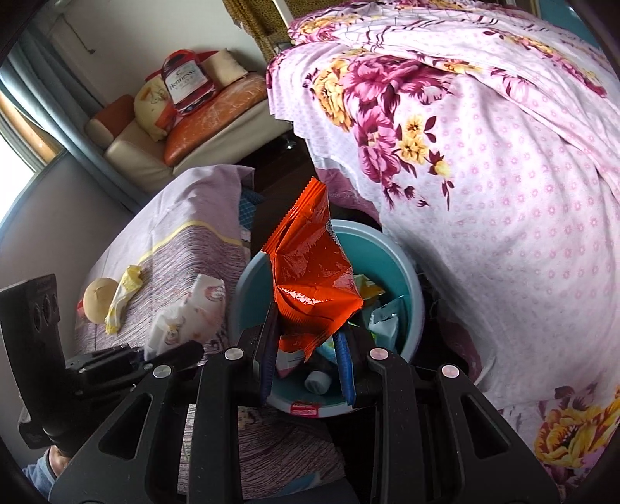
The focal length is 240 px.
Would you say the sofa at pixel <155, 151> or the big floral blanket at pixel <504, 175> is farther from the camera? The sofa.
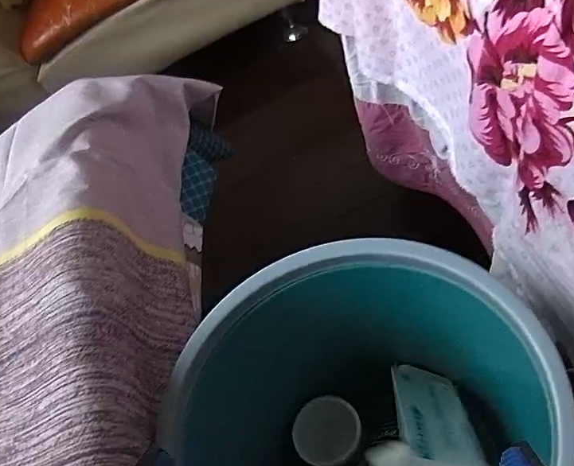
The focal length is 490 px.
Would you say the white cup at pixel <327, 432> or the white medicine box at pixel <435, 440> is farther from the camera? The white cup.
